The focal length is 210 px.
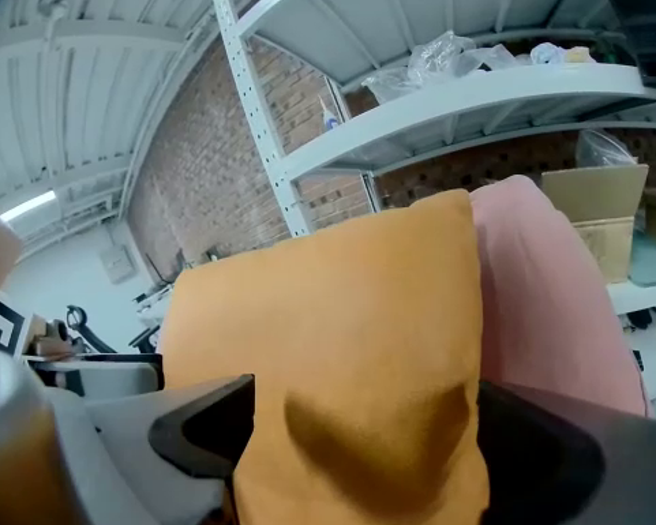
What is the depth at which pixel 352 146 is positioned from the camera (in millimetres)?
347

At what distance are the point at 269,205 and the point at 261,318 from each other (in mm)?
1304

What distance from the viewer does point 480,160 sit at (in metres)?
0.702

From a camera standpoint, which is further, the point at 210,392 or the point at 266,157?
the point at 266,157

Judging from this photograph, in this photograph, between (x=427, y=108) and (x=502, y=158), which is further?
(x=502, y=158)

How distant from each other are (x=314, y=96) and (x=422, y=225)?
1.162 metres

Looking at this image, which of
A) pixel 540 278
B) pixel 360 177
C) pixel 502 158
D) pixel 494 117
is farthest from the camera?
pixel 360 177

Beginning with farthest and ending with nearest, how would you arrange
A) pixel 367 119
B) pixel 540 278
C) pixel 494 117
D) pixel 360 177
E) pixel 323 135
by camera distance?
pixel 360 177
pixel 494 117
pixel 323 135
pixel 367 119
pixel 540 278

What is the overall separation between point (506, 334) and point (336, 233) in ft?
0.548

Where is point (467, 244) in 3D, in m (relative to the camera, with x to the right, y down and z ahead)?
(0.108, -0.016, 0.140)

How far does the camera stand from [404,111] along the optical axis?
283 mm

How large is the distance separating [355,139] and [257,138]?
24.2 cm

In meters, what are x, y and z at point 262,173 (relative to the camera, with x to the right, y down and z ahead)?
(-0.428, -0.569, 1.284)

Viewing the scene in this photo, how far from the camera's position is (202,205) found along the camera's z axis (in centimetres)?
171.7

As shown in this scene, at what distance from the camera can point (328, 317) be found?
0.464 ft

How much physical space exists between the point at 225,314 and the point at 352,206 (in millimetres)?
989

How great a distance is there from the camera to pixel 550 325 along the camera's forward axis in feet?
0.294

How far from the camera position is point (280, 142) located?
43.9cm

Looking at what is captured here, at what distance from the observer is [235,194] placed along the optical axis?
4.806 feet

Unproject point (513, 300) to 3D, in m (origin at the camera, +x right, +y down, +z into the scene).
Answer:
(0.146, 0.028, 0.122)

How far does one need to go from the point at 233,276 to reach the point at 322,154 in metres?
0.288

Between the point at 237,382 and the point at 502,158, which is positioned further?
the point at 502,158

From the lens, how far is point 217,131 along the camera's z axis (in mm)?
1327
